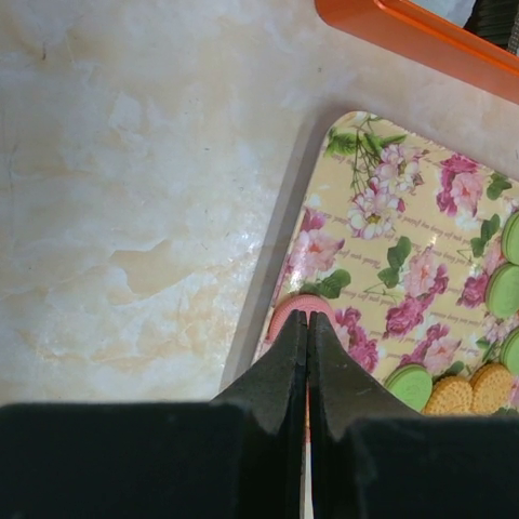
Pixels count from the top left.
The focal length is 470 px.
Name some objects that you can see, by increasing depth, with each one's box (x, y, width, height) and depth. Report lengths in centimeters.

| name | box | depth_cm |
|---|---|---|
| yellow waffle cookie | [423, 376, 50, 39] | 37.4 |
| yellow waffle cookie | [471, 363, 43, 52] | 39.8 |

